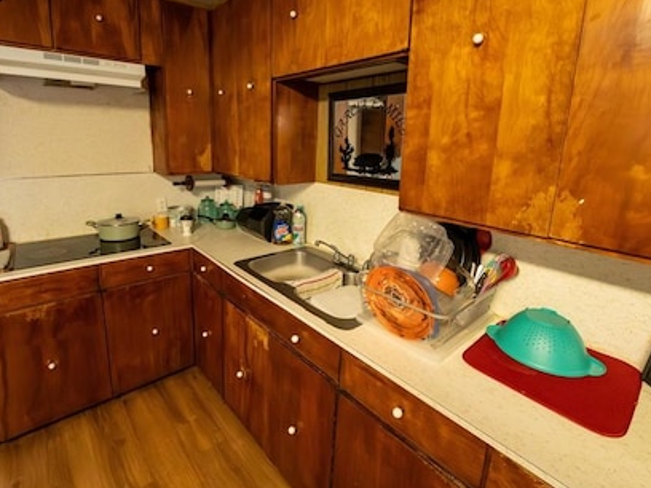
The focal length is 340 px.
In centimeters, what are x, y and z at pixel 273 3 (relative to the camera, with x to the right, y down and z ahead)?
(-25, -114, 148)

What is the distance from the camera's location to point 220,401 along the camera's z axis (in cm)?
208

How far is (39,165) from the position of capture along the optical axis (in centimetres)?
188

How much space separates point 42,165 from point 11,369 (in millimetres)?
1120

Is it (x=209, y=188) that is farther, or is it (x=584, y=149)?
(x=209, y=188)

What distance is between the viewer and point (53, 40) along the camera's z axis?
150 cm

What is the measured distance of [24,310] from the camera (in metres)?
1.57

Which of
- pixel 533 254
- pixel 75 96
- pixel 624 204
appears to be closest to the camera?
pixel 624 204

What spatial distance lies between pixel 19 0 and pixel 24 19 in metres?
0.08

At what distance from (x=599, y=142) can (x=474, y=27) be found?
0.43 m

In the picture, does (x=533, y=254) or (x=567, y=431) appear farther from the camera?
(x=533, y=254)

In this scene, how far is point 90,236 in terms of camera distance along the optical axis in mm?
2090

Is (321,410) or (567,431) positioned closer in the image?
(567,431)

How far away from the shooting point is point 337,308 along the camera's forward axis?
4.34 feet

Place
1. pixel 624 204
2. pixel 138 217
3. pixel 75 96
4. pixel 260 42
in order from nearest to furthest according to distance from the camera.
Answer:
pixel 624 204
pixel 260 42
pixel 75 96
pixel 138 217

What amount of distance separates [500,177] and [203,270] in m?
1.57

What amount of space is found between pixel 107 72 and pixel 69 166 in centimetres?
70

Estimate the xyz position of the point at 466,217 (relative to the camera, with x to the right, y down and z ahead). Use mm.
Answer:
(408, -89, 1045)

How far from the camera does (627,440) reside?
33.4 inches

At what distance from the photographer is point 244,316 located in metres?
1.64

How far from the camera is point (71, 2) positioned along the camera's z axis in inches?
59.3

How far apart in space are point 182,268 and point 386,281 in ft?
4.49

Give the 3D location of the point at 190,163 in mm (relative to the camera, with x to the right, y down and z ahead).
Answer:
(-895, -542, 2140)
